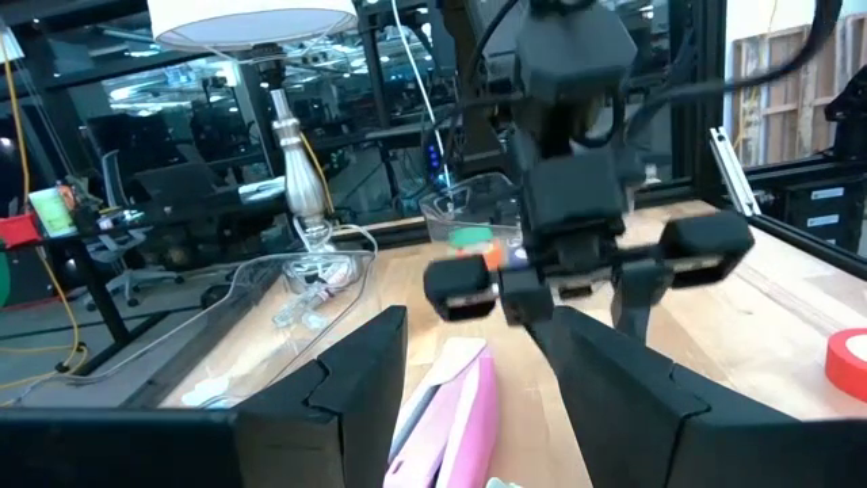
the pink stapler near (454, 408) ahead of fingertips along the gripper's pointing direction: 16.0cm
